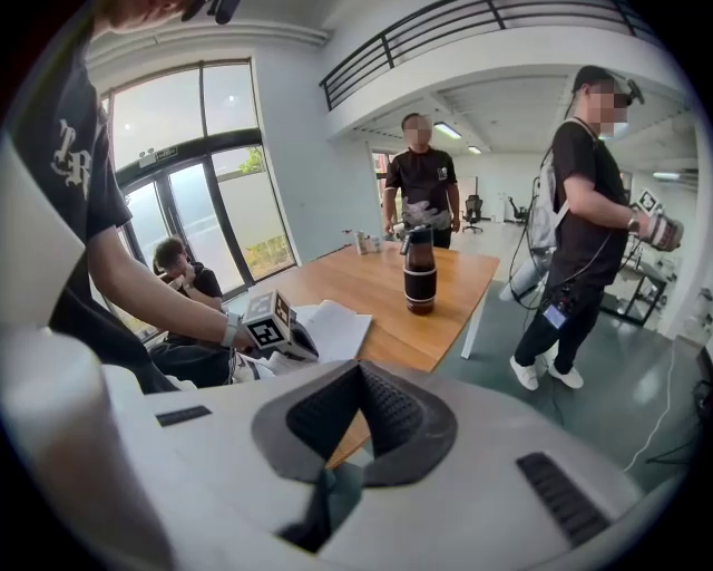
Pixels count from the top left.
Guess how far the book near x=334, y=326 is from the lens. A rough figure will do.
~50cm

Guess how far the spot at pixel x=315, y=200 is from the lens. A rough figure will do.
~298cm

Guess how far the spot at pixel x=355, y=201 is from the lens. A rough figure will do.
~356cm

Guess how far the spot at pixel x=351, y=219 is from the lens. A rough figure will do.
~359cm

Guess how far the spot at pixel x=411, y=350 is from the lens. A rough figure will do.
~38cm

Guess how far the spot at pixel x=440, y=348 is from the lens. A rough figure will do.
~37cm

